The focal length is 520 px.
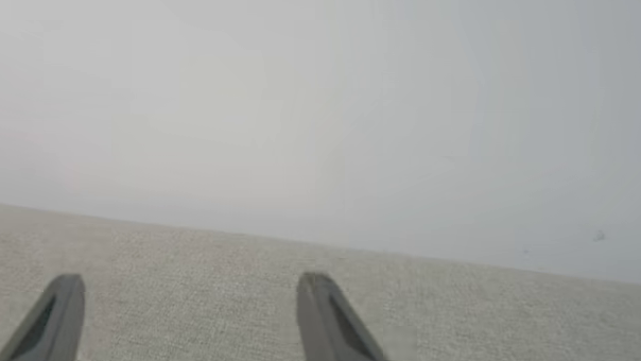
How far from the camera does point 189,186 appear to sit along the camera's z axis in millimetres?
504

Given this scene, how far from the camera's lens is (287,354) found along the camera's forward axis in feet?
0.829

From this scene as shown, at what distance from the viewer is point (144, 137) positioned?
1.590 feet

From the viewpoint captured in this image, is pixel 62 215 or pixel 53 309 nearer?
pixel 53 309

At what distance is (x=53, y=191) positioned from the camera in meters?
0.511

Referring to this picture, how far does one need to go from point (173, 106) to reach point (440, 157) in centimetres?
23.5

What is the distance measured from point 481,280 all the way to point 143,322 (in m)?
0.194

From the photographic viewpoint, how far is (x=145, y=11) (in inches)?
17.19

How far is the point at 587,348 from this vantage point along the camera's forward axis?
11.37 inches

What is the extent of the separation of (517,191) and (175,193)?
11.79 inches

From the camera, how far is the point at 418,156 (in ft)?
1.591

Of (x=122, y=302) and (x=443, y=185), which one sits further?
(x=443, y=185)

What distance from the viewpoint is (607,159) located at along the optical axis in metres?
0.483

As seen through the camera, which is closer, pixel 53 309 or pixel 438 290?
pixel 53 309

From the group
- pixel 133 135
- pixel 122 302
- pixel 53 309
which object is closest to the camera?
pixel 53 309

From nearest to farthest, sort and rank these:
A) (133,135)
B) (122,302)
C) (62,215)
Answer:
(122,302)
(62,215)
(133,135)

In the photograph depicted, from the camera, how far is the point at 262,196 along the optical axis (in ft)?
1.659

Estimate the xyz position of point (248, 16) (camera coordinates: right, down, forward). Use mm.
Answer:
(-59, -135, 439)

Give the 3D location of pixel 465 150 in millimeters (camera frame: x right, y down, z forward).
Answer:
(114, -24, 482)

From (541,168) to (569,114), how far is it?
1.85 inches

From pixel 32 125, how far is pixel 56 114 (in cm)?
3.3

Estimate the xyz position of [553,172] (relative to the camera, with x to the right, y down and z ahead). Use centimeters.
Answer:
(18.2, -0.6, 48.8)

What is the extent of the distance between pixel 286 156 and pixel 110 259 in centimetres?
21.8
